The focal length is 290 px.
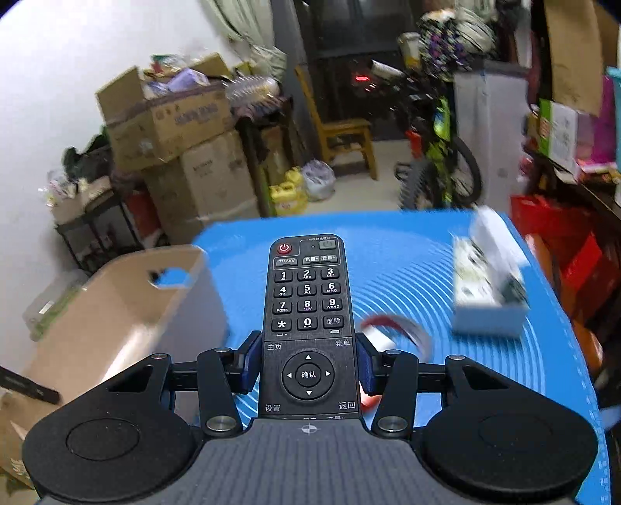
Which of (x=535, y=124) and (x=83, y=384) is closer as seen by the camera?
(x=83, y=384)

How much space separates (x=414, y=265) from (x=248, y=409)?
0.31 meters

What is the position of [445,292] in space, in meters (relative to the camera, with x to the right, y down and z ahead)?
(0.185, 0.026, 0.366)

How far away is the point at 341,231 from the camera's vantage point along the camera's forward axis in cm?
55.5

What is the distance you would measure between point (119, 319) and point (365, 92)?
10.573ft

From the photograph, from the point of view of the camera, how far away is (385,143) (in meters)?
2.94

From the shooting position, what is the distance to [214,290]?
0.35 m

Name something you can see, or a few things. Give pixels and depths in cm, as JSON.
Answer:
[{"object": "black remote control", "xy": [307, 311], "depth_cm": 12.4}, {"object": "mat", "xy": [408, 264], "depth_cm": 43.1}, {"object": "basket", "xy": [128, 307], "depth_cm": 40.1}, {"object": "tissue box", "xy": [489, 288], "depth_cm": 27.7}]

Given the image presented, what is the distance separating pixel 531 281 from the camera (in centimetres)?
33.7

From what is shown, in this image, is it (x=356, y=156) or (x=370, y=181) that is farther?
(x=356, y=156)

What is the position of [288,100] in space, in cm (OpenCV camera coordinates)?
(-13.9, -112.7, 164.2)

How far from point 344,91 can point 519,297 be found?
10.410 ft

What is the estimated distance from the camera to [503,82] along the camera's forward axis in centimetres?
89.1

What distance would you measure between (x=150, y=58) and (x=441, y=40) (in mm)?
1966

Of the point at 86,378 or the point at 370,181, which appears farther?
the point at 370,181

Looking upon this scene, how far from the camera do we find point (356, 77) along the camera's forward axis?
8.473 ft

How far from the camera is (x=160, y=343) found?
227 millimetres

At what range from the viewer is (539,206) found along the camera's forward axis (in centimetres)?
76.9
